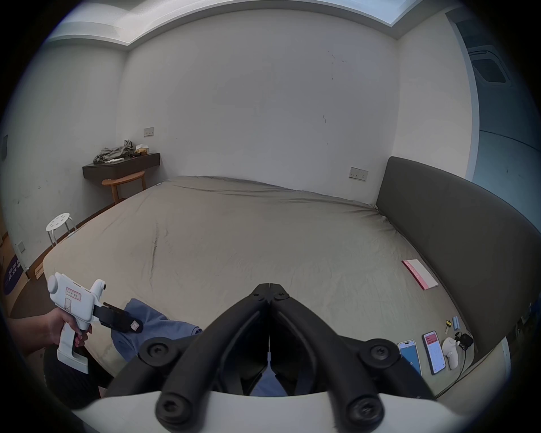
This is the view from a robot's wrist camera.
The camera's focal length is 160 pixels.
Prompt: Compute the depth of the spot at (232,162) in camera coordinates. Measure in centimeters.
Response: It's 138.0 cm away.

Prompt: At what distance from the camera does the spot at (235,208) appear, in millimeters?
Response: Roughly 929 mm from the viewpoint.

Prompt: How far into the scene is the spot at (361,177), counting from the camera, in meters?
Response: Close to 1.278 m.

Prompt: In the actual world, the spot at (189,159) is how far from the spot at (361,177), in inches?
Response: It comes to 64.4 in.

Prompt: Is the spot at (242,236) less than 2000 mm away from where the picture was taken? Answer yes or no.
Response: yes

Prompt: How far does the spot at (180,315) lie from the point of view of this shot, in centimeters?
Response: It's roughly 32.8 cm from the lens.

